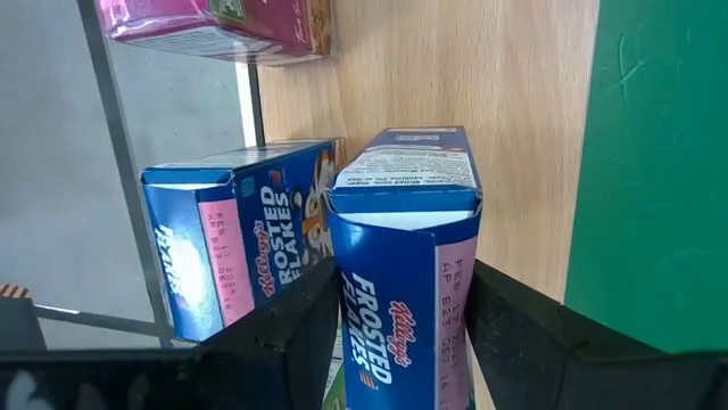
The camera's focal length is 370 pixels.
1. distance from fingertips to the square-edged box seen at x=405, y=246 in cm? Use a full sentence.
The distance separating the square-edged box from the fingertips is 3 centimetres.
